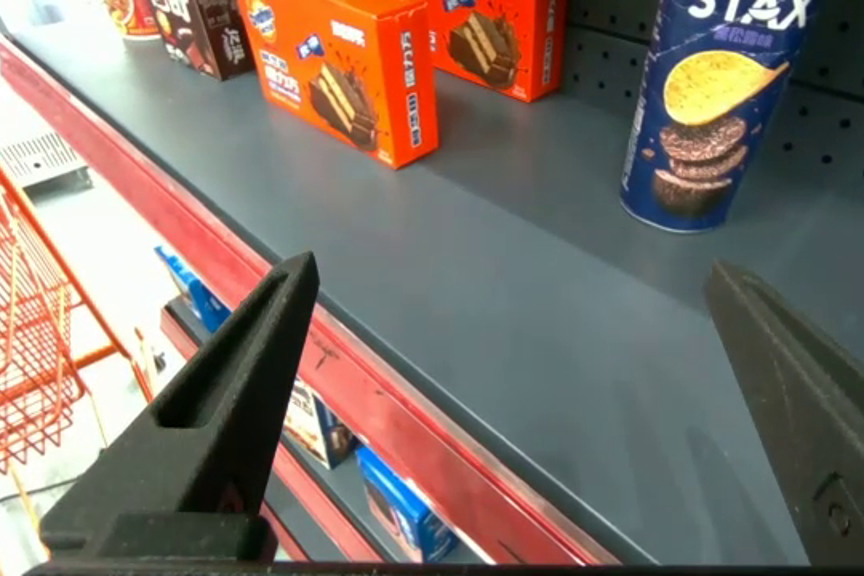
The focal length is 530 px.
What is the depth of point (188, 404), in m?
0.086
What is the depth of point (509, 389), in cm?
25.9
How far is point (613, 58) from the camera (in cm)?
43.9
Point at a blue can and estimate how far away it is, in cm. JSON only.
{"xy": [727, 42], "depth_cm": 26.4}
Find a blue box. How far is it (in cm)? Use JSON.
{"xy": [418, 528], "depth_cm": 52.2}
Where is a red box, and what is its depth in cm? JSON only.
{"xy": [340, 48], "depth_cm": 35.8}
